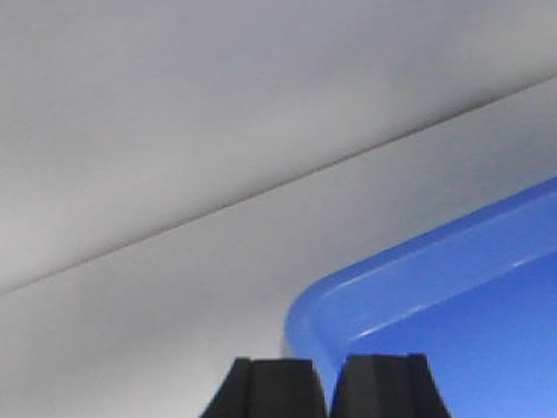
Prompt: am i right that the spot at pixel (x=542, y=196) is further from camera than the spot at pixel (x=355, y=30)
Response: no

Prompt: am i right that the spot at pixel (x=79, y=301) is further from camera than the spot at pixel (x=341, y=390)
Response: yes

Prompt: am i right that the spot at pixel (x=485, y=144) is further from camera than the spot at pixel (x=177, y=353)
Response: yes

Prompt: In three-dimensional space, how far apart are the spot at pixel (x=542, y=196) and the spot at pixel (x=355, y=30)? Use mm. Roughly is fine. Don't use digits.
Response: two hundred six millimetres

Prompt: is the spot at pixel (x=242, y=39) closer than 300 millimetres to the camera
Response: no

